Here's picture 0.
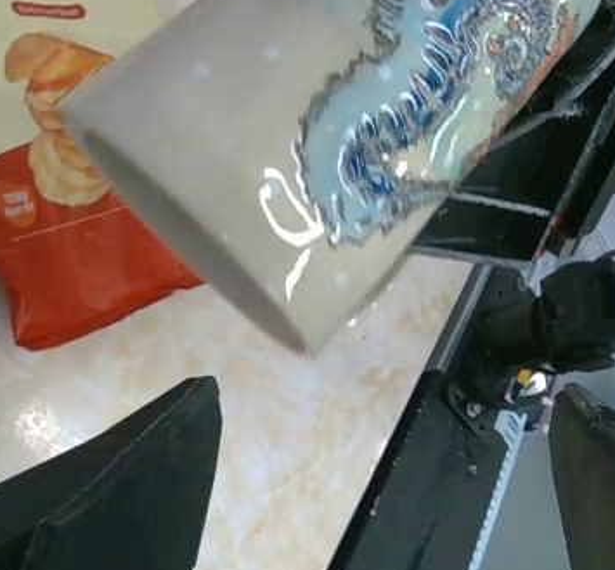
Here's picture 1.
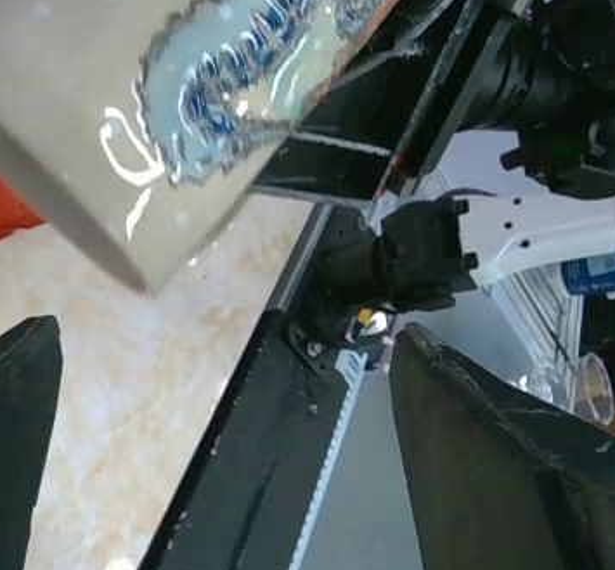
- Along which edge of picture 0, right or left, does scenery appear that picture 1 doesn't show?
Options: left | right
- left
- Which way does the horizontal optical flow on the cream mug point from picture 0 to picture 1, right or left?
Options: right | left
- left
